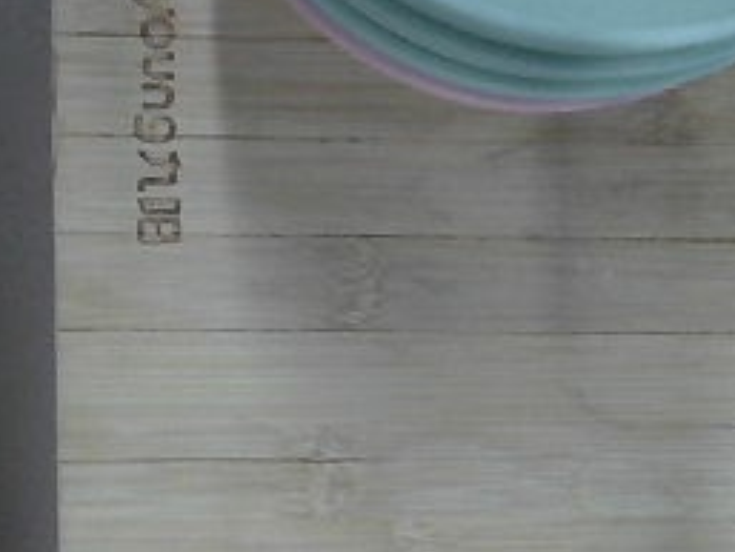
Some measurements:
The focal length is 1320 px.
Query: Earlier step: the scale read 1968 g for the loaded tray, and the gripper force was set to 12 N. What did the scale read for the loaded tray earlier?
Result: 1968 g
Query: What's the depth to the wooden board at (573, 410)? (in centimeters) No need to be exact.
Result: Around 32 cm
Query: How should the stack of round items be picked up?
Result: Grip the stack gently from the sides and keep it level so the pieces don't slide apart.
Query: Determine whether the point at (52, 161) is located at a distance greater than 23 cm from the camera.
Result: Yes
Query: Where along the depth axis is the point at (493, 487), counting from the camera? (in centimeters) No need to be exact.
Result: Around 32 cm
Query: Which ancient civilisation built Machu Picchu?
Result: Machu Picchu was built by the Inca in the 15th century.
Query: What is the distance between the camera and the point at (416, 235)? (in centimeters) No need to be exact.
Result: Around 31 cm
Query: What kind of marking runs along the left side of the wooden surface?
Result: Dark outlined lettering runs along it, turned sideways.
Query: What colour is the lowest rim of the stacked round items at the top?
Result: Pink
